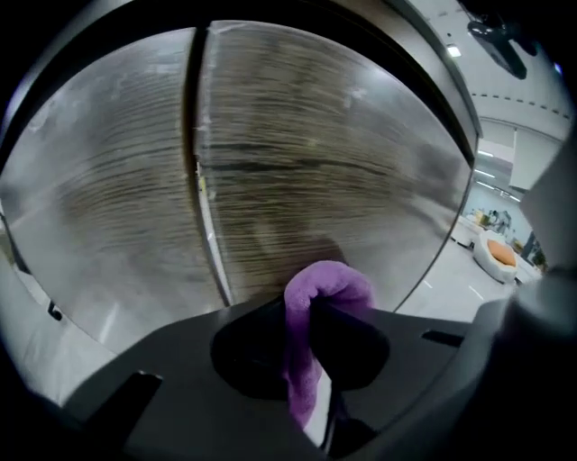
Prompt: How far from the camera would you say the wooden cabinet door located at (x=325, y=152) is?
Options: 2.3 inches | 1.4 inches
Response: 2.3 inches

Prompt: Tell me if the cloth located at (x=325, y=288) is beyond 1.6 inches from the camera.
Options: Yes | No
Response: Yes

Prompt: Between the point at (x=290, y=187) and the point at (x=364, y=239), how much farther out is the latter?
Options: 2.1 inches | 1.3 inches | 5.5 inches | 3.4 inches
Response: 1.3 inches

